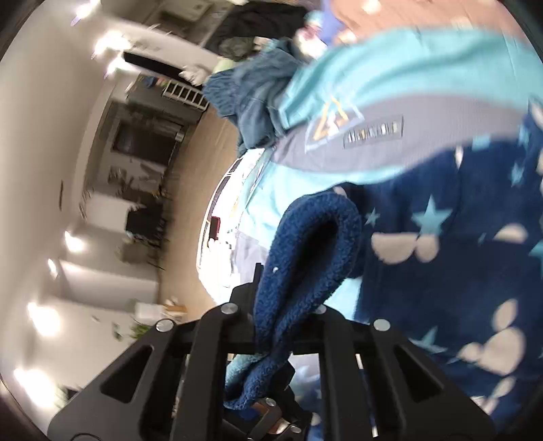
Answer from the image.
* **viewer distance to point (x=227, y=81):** 79.2cm
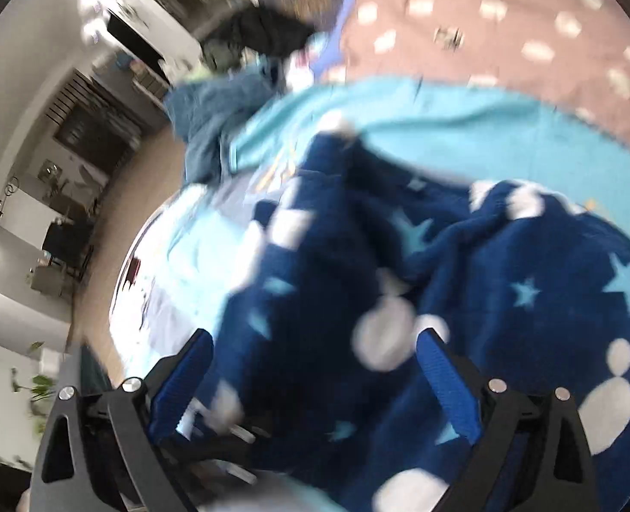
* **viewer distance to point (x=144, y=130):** 355.5cm
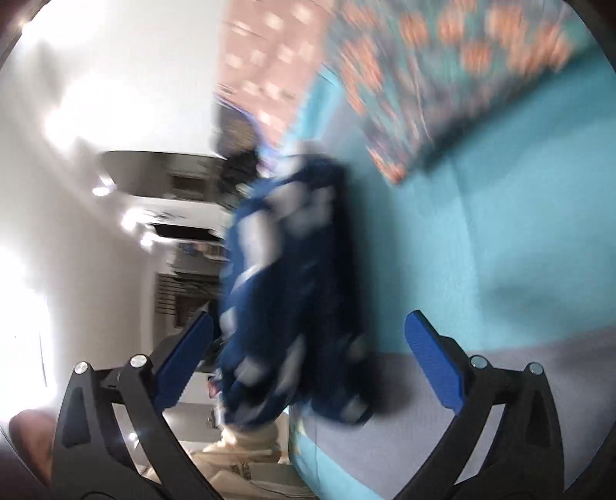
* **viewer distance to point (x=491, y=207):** 12.3cm
